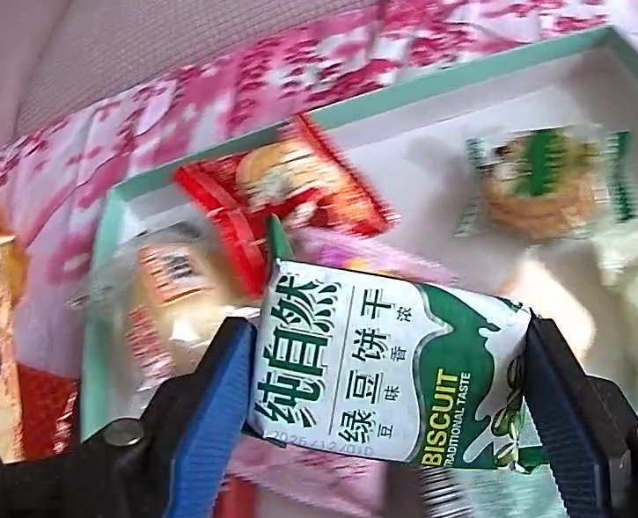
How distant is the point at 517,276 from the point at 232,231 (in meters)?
0.12

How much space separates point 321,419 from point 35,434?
0.21 m

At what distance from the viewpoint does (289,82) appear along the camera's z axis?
1.101 feet

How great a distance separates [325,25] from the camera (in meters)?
0.37

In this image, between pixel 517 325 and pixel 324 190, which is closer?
pixel 517 325

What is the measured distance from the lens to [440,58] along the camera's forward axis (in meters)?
0.30

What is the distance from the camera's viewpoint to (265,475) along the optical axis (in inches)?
7.32

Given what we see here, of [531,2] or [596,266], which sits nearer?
[596,266]

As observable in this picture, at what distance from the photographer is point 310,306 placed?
0.11 metres

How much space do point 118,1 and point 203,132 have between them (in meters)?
0.27

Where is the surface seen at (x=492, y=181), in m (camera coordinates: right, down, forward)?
(0.074, -0.032, 0.221)

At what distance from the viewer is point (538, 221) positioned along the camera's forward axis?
20.8 centimetres

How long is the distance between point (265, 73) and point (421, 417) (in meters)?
0.29

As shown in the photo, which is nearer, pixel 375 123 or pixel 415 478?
pixel 415 478

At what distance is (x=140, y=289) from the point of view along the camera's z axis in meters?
0.21

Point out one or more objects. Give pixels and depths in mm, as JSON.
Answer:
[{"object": "green mung bean biscuit packet", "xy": [392, 375], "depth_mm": 109}]

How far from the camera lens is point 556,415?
0.288 ft

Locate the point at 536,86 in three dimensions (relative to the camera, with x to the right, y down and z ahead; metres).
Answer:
(0.116, -0.091, 0.264)
